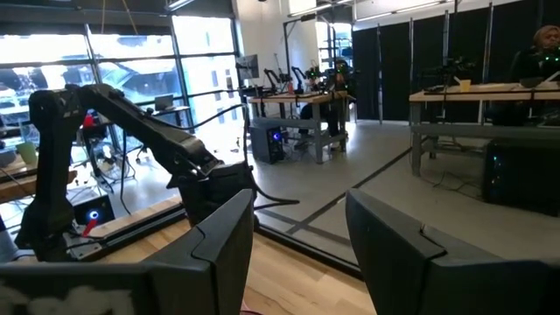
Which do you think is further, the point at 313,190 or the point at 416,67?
the point at 416,67

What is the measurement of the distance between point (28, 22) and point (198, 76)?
2.234 m

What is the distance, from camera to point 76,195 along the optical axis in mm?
2050

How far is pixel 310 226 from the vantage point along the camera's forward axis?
2.254 m

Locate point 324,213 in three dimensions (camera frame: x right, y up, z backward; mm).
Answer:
(386, -499, -2414)

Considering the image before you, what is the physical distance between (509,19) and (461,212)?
9.888ft

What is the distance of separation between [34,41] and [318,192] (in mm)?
3973

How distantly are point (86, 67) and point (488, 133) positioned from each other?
4842mm

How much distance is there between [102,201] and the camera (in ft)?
6.681

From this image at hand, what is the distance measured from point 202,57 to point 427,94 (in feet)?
12.136

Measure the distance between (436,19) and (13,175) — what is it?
5004mm

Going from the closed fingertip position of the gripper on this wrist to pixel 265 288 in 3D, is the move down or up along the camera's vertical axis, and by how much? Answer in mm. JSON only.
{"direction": "down", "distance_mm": 223}

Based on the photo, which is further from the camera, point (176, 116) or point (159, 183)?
point (176, 116)

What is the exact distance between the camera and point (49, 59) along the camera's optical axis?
366.5 cm

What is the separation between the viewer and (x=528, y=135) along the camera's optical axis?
218.4cm

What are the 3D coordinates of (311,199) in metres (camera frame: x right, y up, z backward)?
(0.309, -0.420, -2.715)

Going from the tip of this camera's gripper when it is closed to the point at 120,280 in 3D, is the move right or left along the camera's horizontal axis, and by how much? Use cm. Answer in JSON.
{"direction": "left", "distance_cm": 2.9}

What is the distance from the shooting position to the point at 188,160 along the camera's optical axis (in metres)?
0.466

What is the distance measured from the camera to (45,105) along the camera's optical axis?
47.5 cm

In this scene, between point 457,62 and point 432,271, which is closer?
point 432,271

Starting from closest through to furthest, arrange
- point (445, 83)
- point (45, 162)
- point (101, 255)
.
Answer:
point (45, 162)
point (101, 255)
point (445, 83)

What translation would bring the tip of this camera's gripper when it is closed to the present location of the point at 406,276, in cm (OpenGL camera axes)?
(2.0, -1.1, 4.2)

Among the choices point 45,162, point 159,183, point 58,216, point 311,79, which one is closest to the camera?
point 45,162

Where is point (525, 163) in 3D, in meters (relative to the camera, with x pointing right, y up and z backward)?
(1.885, -0.064, -2.149)

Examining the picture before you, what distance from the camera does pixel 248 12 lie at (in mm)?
5072

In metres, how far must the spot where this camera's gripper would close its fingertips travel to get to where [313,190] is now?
2.837

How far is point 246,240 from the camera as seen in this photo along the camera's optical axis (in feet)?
0.292
